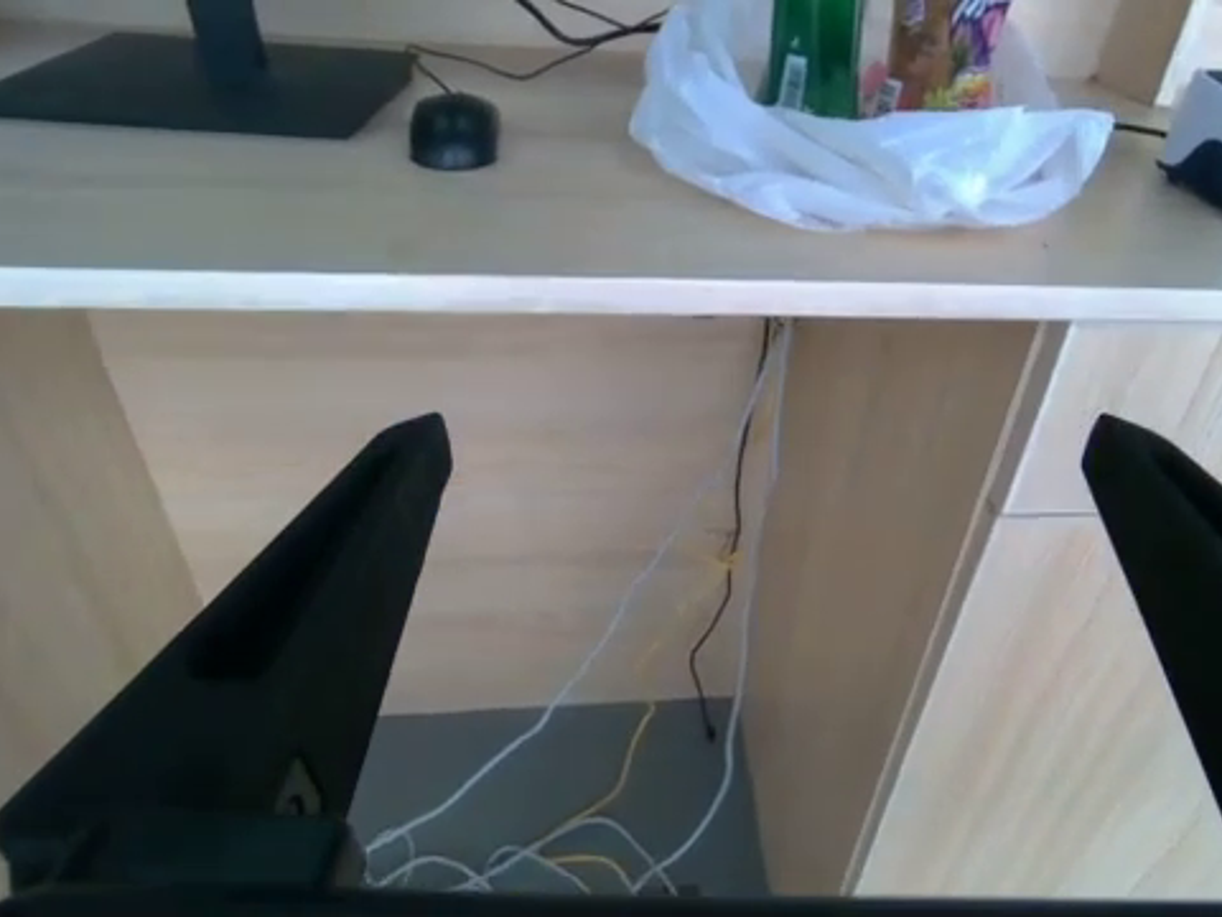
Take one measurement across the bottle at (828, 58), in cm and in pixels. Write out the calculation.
Actual size ~ 5.2 cm
Opposite edges: (773, 57), (860, 59)
Size in pixels = sqrt((860 - 773)**2 + (59 - 57)**2) = 87 px
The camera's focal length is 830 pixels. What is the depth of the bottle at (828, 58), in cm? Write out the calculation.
Depth = focal length * actual size / size in pixels = 830 * 5.2 / 87 = 49.6 cm
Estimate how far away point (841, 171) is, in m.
0.405
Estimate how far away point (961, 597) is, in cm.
54.7
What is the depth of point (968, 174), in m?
0.365
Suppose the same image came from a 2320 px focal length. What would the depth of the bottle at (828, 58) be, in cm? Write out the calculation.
Depth = focal length * actual size / size in pixels = 2320 * 5.2 / 87 = 138.7 cm
